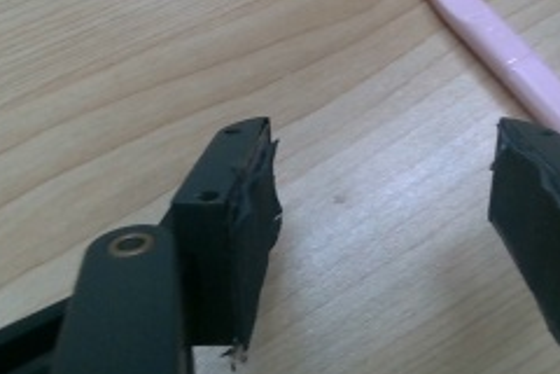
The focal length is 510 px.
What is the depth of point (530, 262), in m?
0.091
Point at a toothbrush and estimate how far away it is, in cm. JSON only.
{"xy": [509, 61], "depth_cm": 14.0}
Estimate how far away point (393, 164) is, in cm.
13.0
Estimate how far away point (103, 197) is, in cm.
12.2
